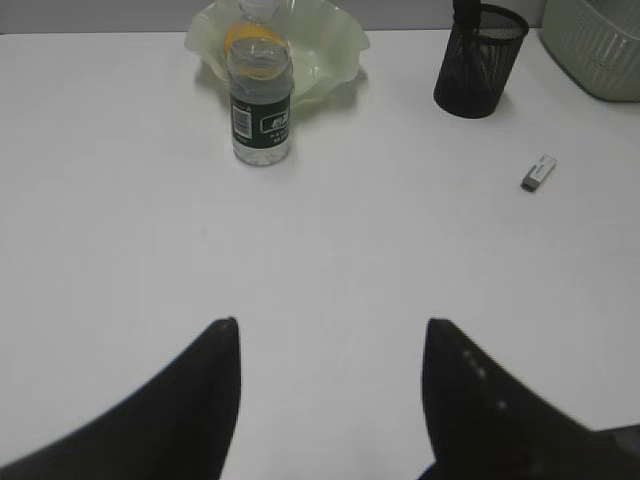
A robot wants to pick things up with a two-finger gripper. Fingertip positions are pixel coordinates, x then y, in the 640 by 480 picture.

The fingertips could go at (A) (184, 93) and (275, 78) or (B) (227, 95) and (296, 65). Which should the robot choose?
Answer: B

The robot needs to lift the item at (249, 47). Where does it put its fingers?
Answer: [[217, 79], [302, 80]]

